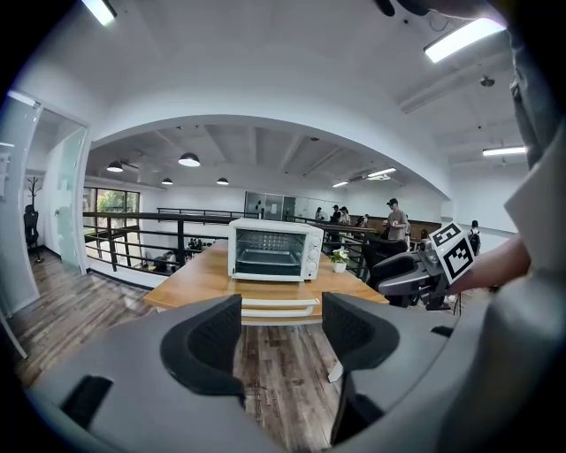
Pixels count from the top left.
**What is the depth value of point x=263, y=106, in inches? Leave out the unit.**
49.3

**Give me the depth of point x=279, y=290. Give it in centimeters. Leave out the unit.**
54.8

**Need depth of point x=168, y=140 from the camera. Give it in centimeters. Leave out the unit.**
299.8

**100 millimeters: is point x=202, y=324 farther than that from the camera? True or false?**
false

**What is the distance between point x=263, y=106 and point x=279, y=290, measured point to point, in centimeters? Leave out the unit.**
186.2

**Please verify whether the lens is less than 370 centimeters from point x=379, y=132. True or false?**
true

